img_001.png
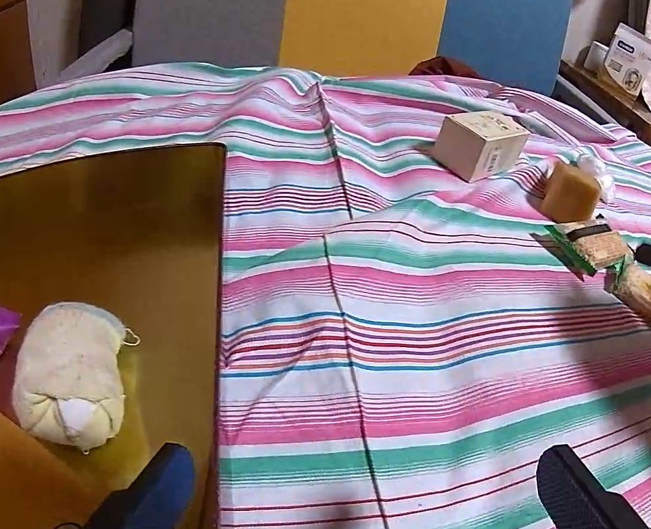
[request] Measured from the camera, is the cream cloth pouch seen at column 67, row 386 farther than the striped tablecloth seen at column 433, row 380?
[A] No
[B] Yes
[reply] [A] No
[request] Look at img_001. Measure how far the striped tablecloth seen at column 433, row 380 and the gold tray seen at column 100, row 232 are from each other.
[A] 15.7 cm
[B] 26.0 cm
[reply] [B] 26.0 cm
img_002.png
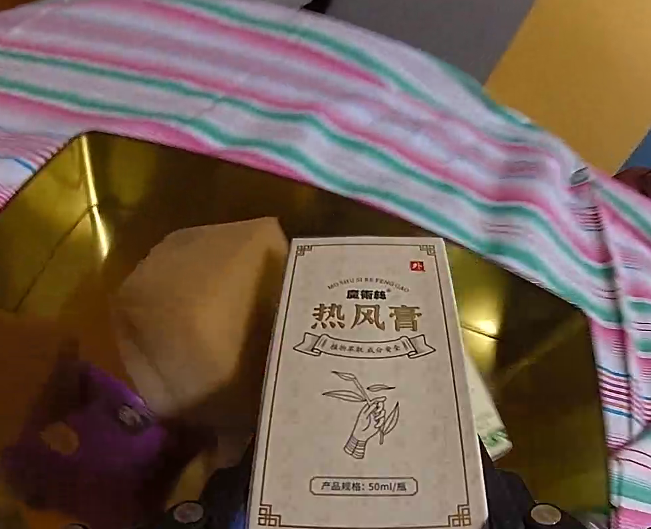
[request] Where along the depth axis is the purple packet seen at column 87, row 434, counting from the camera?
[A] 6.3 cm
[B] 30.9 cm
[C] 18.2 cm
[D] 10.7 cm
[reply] [D] 10.7 cm
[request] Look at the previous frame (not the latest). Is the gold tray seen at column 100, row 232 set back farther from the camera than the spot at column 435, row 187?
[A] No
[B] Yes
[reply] [A] No
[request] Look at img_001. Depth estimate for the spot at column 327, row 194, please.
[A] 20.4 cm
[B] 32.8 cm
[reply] [B] 32.8 cm
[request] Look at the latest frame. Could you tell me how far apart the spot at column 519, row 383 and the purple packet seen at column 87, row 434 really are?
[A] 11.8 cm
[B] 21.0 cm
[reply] [B] 21.0 cm
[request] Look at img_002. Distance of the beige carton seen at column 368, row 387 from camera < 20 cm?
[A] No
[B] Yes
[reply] [B] Yes
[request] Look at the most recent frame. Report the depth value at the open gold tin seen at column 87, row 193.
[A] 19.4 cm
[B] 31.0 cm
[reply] [A] 19.4 cm
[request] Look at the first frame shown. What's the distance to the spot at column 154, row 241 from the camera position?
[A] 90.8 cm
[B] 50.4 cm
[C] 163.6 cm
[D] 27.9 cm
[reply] [D] 27.9 cm
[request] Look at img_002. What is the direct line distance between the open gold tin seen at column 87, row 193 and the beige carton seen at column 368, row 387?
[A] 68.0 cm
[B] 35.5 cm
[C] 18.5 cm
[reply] [C] 18.5 cm
